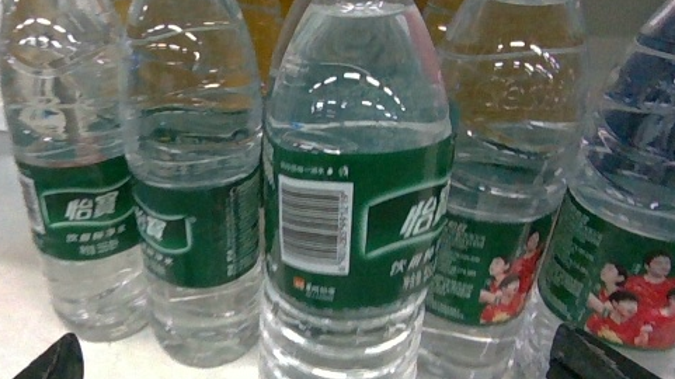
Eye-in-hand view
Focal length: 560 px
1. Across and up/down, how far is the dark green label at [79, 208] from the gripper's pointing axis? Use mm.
left 100 mm, down 61 mm
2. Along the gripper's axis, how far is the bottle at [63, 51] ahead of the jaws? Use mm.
about 175 mm
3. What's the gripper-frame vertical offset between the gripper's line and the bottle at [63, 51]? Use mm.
up 12 mm
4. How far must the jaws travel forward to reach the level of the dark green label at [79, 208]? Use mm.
about 162 mm
